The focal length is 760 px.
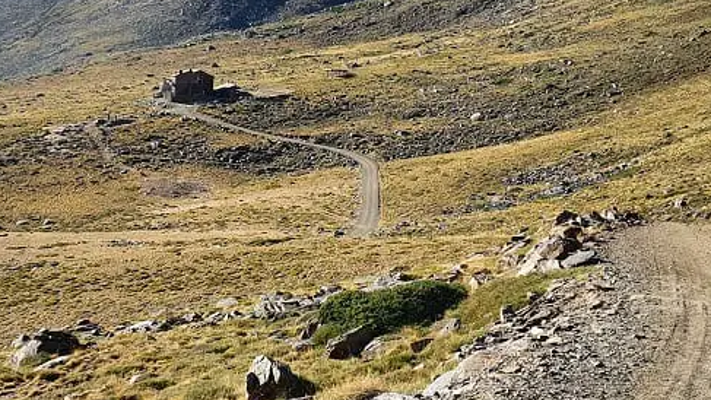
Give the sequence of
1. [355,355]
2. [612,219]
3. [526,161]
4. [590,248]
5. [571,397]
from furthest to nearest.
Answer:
1. [526,161]
2. [612,219]
3. [590,248]
4. [355,355]
5. [571,397]

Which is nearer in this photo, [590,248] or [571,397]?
[571,397]

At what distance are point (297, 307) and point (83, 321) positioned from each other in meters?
11.5

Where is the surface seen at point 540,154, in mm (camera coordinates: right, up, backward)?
(15608, 4036, -68697)

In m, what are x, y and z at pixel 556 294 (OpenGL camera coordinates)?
(5.29, -2.51, -21.71)

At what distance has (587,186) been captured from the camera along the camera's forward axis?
184 ft

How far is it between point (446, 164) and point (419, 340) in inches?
2244

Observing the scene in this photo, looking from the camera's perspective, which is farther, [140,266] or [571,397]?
[140,266]

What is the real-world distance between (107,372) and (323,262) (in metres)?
19.2

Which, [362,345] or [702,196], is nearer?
[362,345]

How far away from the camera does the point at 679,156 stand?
54.0 m

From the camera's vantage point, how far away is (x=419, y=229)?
53773mm

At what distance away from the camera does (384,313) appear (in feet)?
74.5

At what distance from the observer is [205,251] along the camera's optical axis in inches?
2009

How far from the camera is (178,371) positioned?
23.1m

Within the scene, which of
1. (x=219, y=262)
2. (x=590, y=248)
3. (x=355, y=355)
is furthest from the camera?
(x=219, y=262)

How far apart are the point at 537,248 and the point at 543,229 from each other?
10267 mm

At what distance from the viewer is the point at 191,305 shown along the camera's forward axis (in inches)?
1411

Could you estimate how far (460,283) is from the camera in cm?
2567

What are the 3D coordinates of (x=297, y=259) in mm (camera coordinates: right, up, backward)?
(-3543, -3464, -44968)

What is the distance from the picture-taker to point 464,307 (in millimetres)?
22532

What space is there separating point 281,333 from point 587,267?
388 inches

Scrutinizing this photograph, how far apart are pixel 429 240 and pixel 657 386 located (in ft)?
102
